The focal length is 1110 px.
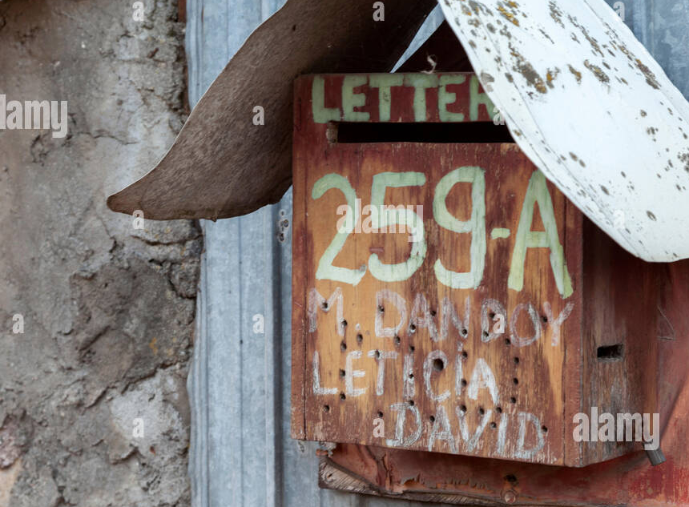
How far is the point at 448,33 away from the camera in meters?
2.40

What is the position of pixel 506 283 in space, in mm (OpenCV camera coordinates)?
(295, 55, 2015)

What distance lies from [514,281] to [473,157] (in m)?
0.24

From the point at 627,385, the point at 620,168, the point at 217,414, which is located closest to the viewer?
the point at 620,168

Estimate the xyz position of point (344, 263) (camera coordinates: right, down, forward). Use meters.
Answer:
(0.00, 0.02, 2.16)

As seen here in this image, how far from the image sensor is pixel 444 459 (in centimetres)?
246

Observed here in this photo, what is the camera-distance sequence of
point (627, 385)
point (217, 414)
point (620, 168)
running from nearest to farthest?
1. point (620, 168)
2. point (627, 385)
3. point (217, 414)

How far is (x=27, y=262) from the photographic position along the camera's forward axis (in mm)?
2922

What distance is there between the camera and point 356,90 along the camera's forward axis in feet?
7.07

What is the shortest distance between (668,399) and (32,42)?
1.85 metres

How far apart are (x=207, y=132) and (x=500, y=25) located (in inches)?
24.5

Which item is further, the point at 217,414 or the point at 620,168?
the point at 217,414

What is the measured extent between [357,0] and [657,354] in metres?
0.93

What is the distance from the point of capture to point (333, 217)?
7.12 feet

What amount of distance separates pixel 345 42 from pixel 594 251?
665 millimetres

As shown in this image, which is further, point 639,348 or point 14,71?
point 14,71

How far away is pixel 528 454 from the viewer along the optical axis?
2.00 meters

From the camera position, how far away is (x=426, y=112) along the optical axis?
82.9 inches

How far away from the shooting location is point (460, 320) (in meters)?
2.05

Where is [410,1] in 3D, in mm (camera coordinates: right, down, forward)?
(134, -510, 2249)

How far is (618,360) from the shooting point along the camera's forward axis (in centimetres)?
210

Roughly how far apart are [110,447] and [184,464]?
0.20 meters

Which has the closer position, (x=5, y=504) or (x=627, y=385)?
(x=627, y=385)
